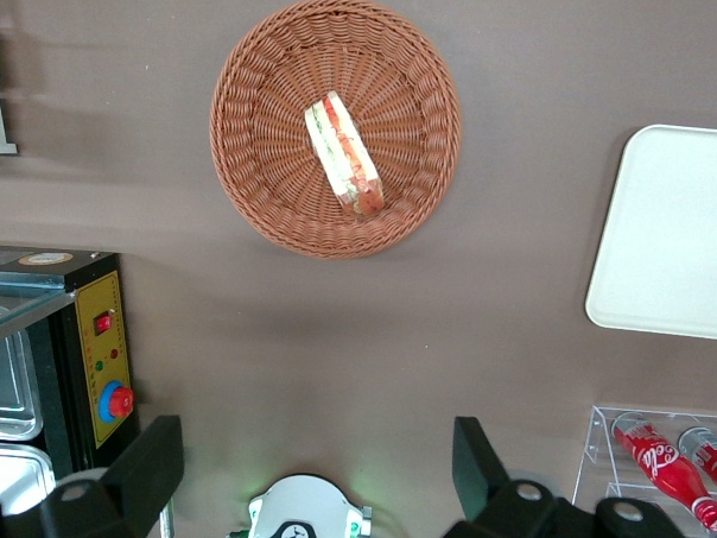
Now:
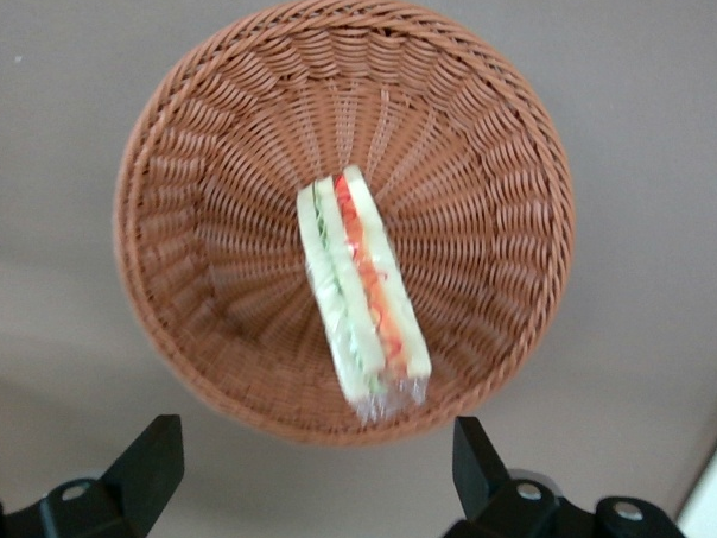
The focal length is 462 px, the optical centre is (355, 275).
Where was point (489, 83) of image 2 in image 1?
[394, 30]
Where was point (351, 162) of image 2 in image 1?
[332, 89]
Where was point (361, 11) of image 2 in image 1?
[321, 4]
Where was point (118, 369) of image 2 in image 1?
[217, 243]
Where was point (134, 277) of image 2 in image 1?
[224, 170]
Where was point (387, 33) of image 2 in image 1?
[336, 14]
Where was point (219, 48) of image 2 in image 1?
[252, 37]
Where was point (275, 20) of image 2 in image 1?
[278, 18]
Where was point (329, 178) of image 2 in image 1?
[320, 101]
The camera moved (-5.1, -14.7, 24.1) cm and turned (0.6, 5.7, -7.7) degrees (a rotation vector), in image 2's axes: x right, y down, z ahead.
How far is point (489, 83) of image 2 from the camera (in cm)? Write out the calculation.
In image 1: (394, 30)
Lens distortion: small
Without the rotation = (394, 30) rotated by (-0.6, -5.7, 7.7) degrees = (380, 42)
Shift in x = 380 - 489 = -109 px
Pixels from centre = 380 - 355 = 25 px
Depth = (focal length · move right - pixels from centre · move ahead) / shift = (462 · (-5.1) - 25 · 24.1) / (-109) = (-2356.2 - 602.5) / (-109) = -2958.7 / (-109) = 27.1 cm
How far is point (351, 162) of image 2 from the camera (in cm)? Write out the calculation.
In image 1: (332, 89)
Lens distortion: small
Without the rotation = (332, 89) rotated by (-0.6, -5.7, 7.7) degrees = (311, 89)
Shift in y = 89 - 162 = -73 px
Pixels from centre = 89 - 275 = -186 px
Depth = (focal length · move down - pixels from centre · move ahead) / shift = (462 · (-14.7) - (-186) · 24.1) / (-73) = (-6791.4 - (-4482.6)) / (-73) = -2308.8 / (-73) = 31.6 cm
